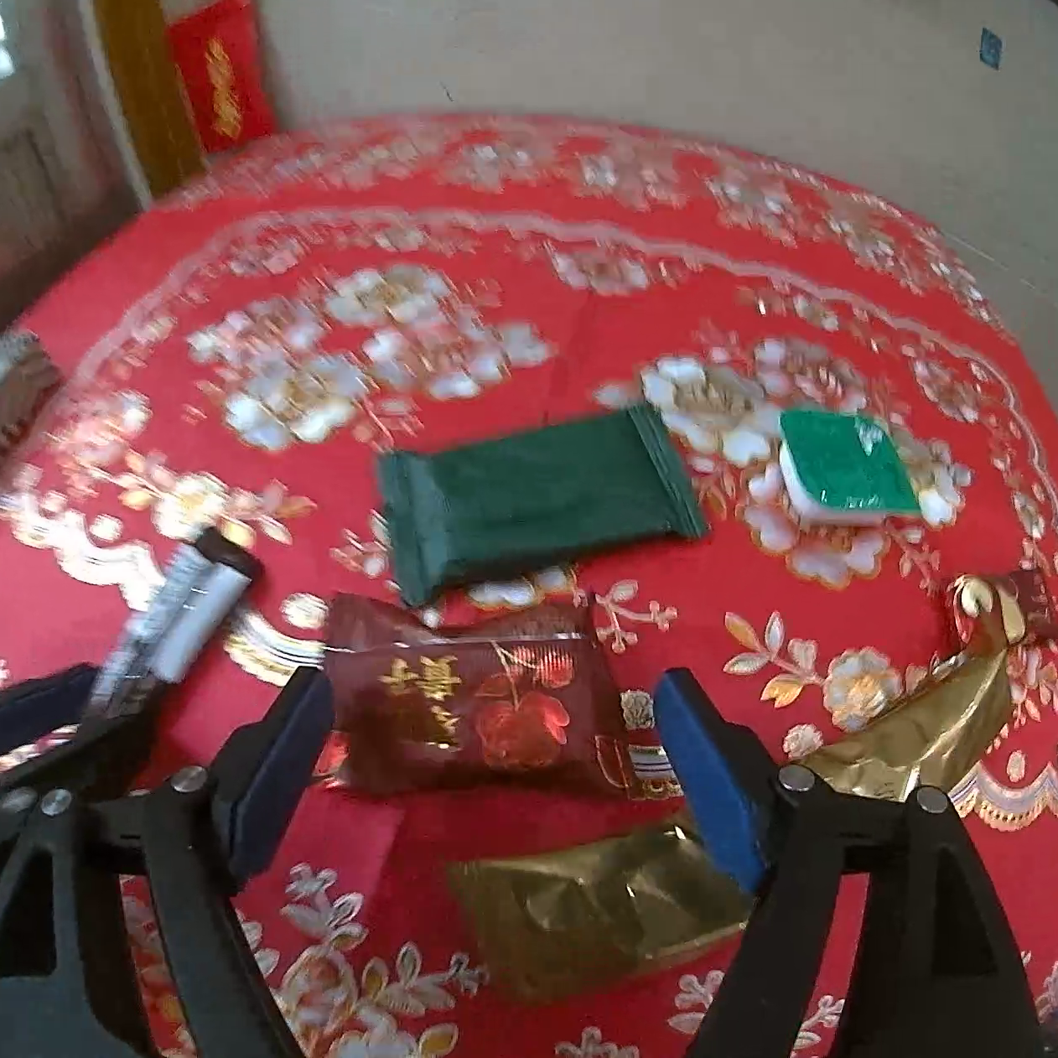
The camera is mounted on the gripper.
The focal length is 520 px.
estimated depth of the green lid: 14 cm
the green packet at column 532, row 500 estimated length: 9 cm
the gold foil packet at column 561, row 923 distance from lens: 9 cm
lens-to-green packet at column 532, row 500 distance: 15 cm
